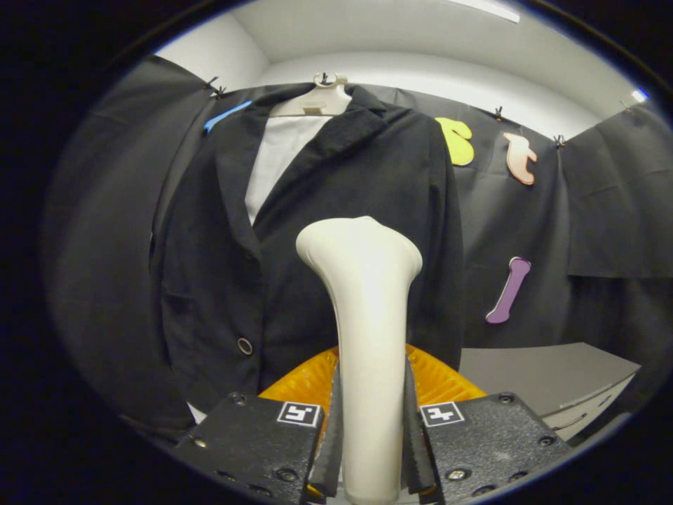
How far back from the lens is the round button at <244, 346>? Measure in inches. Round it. around 9 in
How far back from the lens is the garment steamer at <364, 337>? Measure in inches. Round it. around 4 in
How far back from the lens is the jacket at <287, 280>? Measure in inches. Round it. around 9 in
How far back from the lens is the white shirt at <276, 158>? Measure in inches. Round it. around 10 in
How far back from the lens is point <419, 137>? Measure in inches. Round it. around 10 in
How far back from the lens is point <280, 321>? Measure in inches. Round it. around 9 in
